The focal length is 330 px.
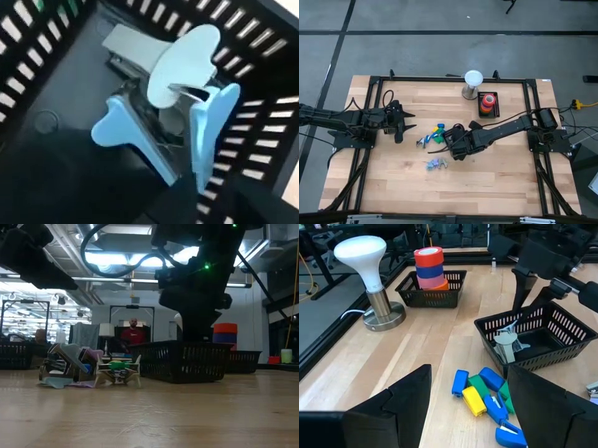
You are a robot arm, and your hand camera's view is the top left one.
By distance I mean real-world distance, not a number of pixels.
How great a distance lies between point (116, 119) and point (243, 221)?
0.215 ft

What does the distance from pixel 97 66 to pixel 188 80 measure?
0.056m

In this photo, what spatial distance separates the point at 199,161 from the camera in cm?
11.6

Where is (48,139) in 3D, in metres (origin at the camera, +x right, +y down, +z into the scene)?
(-0.044, 0.012, 0.148)

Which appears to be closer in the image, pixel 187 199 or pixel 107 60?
pixel 187 199

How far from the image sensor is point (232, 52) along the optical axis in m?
0.151

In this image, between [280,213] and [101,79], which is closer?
[280,213]

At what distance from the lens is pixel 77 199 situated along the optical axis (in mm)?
147

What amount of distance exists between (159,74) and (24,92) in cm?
6.0

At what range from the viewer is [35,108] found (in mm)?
149

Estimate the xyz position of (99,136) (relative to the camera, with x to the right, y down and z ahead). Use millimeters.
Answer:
(-20, 10, 137)

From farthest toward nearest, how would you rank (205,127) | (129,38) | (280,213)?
(129,38), (205,127), (280,213)

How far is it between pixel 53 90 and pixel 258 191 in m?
0.103

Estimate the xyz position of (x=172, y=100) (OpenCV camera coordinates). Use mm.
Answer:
(9, -4, 120)

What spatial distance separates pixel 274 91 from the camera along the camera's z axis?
0.137 meters

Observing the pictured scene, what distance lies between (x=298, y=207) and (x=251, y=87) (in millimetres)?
71

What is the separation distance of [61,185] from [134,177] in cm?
3.2

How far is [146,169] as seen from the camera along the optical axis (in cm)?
15.4

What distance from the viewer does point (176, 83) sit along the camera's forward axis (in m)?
0.117

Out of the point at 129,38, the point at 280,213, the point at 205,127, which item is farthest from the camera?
the point at 129,38

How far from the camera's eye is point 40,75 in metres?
0.147

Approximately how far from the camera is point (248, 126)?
13.5cm

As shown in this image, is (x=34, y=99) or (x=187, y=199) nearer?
(x=187, y=199)
